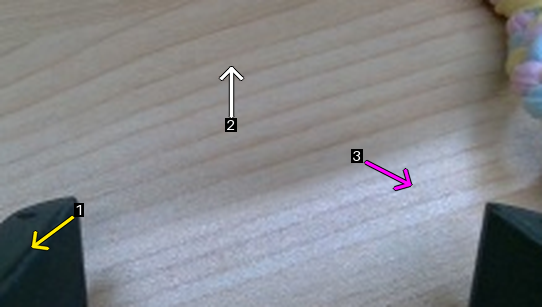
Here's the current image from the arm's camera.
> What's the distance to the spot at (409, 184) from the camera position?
12.0 centimetres
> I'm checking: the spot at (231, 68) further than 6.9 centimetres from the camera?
yes
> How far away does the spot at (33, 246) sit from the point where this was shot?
7.1 centimetres
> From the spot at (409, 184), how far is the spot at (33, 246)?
8.0 centimetres
